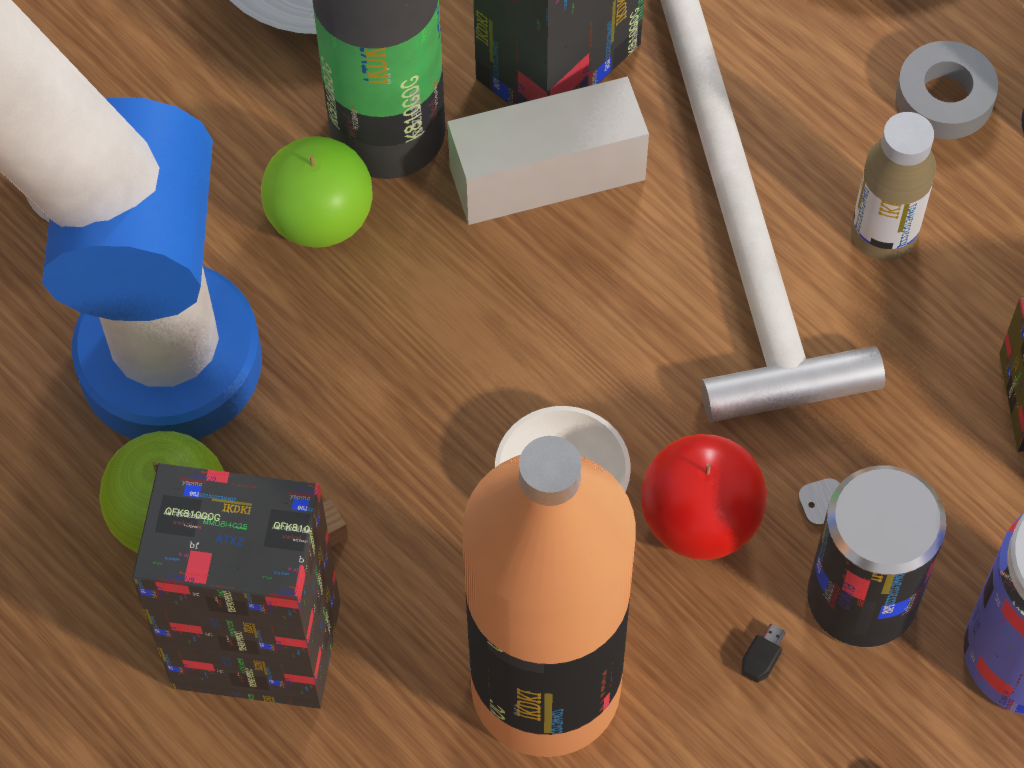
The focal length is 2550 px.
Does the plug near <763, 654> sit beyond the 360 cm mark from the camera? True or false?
False.

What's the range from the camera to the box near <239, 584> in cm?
I'd say 134 cm.

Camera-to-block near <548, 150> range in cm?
Estimated at 160 cm.

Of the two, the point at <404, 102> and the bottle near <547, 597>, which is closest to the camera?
The bottle near <547, 597>, I think.

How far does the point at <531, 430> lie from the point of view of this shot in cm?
Its depth is about 155 cm.

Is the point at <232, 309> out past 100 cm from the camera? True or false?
True.

